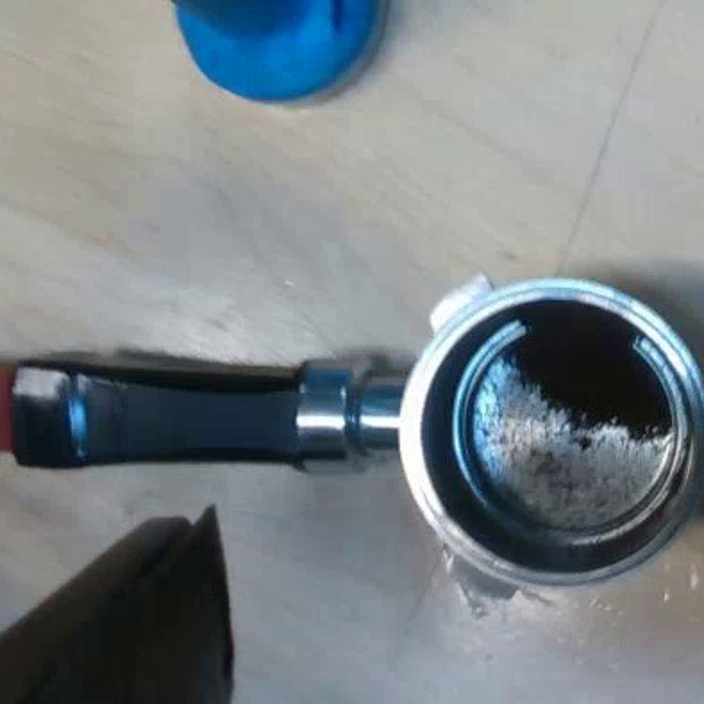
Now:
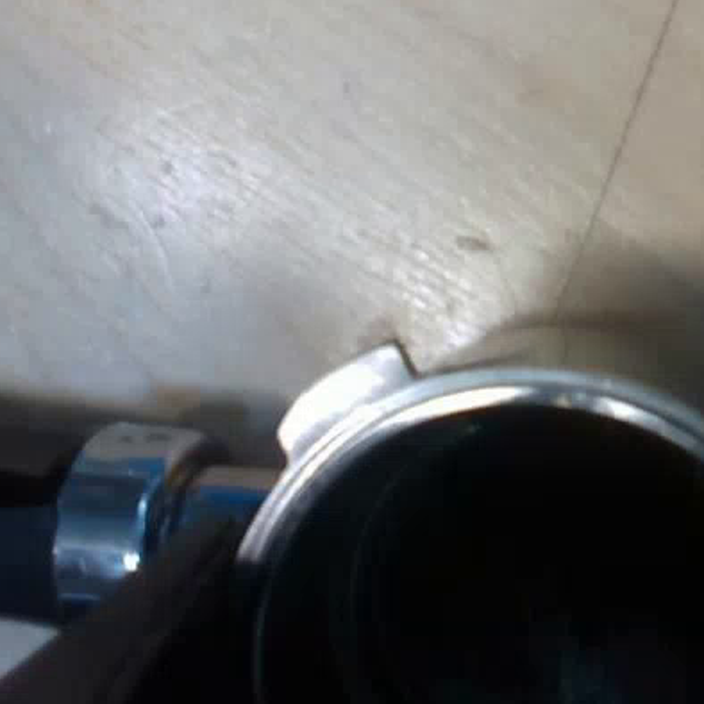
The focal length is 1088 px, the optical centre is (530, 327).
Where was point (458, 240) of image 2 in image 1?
[500, 256]
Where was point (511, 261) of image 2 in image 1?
[528, 265]
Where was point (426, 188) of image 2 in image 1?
[482, 228]
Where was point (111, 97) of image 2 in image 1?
[311, 188]
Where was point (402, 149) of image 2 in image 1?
[470, 208]
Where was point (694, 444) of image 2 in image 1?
[616, 311]
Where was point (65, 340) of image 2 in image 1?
[274, 323]
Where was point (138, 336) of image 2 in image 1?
[317, 318]
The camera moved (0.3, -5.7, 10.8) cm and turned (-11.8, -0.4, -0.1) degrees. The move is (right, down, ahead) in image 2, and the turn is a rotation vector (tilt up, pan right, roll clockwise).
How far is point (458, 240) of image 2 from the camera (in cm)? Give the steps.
Same point in image 1: (500, 256)
Lens distortion: small
With the camera's turn undone = (500, 256) rotated by (11.8, 0.4, 0.1) degrees = (507, 25)
Disparity in y = 25 - 240 = -215 px
Pixels from centre = 25 - 327 = -302 px
Depth = (focal length * move down - pixels from centre * move ahead) / disparity = (1088 * (-5.7) - (-302) * 10.8) / (-215) = (-6201.6 - (-3261.6)) / (-215) = -2940 / (-215) = 13.7 cm
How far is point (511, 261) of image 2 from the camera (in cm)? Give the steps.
Same point in image 1: (528, 265)
Lens distortion: small
With the camera's turn undone = (528, 265) rotated by (11.8, 0.4, 0.1) degrees = (536, 34)
Disparity in y = 34 - 261 = -227 px
Pixels from centre = 34 - 327 = -293 px
Depth = (focal length * move down - pixels from centre * move ahead) / disparity = (1088 * (-5.7) - (-293) * 10.8) / (-227) = (-6201.6 - (-3164.4)) / (-227) = -3037.2 / (-227) = 13.4 cm
